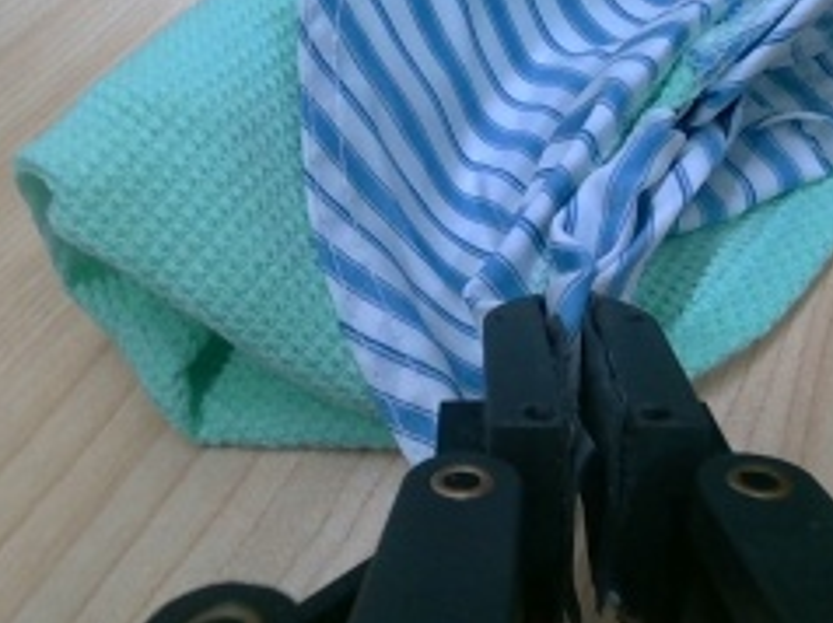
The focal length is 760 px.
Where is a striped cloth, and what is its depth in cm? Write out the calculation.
Position in the image: (579, 92)
Edge pixels: (309, 200), (829, 169)
Size in the image = √((829 − 309)² + (200 − 169)²) = 521 px
Physical size ≈ 8.7 cm
Depth = focal length × physical size ÷ size in the image = 760 × 8.7 ÷ 521 = 12.7 cm
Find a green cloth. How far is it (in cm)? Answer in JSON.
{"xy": [159, 176], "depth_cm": 11.8}
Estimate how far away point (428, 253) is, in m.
0.118
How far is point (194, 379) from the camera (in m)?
0.134
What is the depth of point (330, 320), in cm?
11.5
